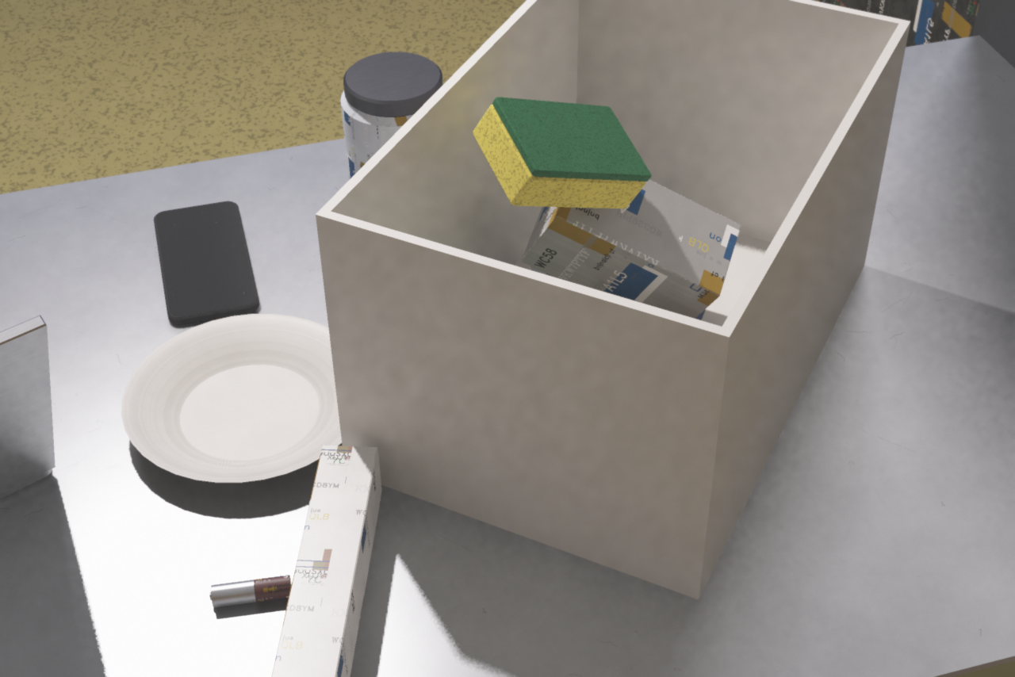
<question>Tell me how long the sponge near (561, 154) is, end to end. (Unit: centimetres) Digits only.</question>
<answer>11.2</answer>
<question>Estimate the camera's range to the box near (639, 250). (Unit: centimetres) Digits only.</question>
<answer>101.3</answer>
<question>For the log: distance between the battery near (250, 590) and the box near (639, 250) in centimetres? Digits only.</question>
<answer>34.3</answer>
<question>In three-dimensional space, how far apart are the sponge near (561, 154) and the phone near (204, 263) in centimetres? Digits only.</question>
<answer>37.5</answer>
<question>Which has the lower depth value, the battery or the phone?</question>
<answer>battery</answer>
